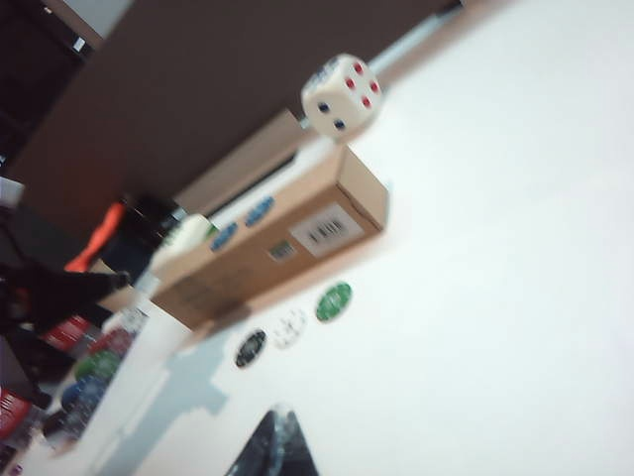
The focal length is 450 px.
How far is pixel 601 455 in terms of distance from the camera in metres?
0.175

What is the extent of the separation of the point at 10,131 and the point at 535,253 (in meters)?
3.736

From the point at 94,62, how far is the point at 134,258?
38.2 cm

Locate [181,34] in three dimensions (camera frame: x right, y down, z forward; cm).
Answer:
(-23.3, -33.4, 74.9)

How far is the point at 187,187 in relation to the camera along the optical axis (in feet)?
3.278

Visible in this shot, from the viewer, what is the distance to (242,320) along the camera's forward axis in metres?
0.476

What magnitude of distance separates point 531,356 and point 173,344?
456 mm

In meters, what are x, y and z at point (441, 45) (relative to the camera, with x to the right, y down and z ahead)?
(0.161, -0.260, 0.615)

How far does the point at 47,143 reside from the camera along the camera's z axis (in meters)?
0.981

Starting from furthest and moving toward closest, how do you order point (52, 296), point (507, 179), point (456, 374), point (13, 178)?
point (13, 178) → point (52, 296) → point (507, 179) → point (456, 374)

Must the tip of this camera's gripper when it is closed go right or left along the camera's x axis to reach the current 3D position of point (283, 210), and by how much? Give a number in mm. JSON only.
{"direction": "left", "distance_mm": 27}

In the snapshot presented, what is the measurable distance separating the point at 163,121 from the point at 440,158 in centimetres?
64.6

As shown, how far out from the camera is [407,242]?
1.185 feet

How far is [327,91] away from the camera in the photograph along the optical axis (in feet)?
1.911

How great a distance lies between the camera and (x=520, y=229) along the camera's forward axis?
28.7 cm

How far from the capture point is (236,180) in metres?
0.900

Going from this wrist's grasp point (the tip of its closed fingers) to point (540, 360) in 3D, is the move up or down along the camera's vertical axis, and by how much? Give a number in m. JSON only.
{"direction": "down", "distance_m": 0.023}

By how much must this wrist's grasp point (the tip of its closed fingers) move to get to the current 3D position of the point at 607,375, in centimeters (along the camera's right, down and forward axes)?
(13.1, 2.2, 9.8)

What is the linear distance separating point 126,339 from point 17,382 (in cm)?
24.9

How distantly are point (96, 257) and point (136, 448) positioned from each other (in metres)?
0.587

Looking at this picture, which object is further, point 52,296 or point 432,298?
point 52,296

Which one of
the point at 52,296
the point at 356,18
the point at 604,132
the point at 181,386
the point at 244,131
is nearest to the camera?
the point at 604,132

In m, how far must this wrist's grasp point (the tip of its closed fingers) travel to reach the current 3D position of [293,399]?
0.248

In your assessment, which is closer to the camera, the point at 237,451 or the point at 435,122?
the point at 237,451

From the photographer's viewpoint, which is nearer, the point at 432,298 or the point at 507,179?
the point at 432,298

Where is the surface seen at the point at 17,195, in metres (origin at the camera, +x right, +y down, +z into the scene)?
(-0.241, -0.032, 0.358)

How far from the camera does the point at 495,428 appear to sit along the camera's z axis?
0.212 meters
